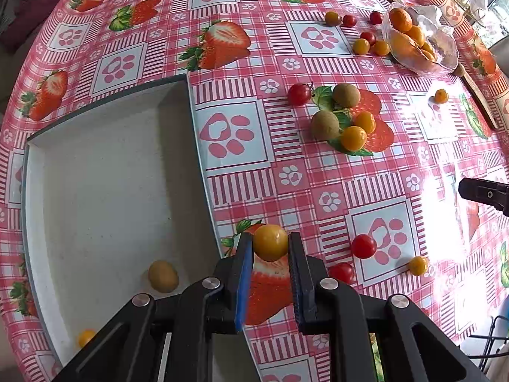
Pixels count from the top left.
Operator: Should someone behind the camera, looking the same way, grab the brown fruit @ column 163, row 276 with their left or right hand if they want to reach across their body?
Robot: Right.
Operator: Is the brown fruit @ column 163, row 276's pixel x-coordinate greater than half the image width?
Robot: No.
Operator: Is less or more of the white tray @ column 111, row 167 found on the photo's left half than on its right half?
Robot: More.
